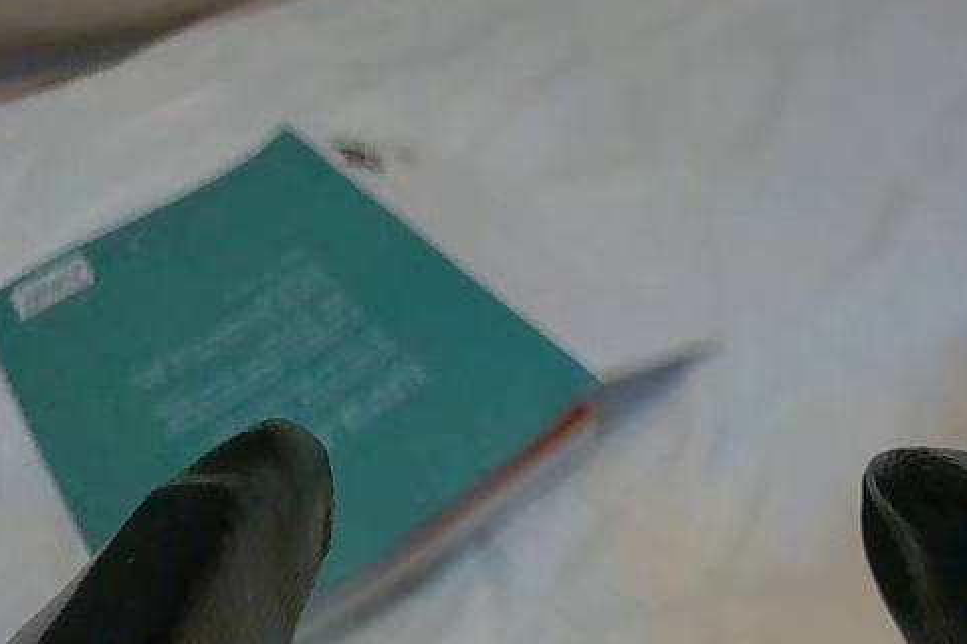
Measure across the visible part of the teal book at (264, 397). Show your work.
Real size ~ 15.8 cm
Opposite edges: (67, 503), (478, 283)
Size in the image = sqrt((478 - 67)**2 + (503 - 283)**2) = 466 px
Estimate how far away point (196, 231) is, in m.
0.356
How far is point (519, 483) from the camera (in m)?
0.249
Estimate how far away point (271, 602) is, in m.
0.083
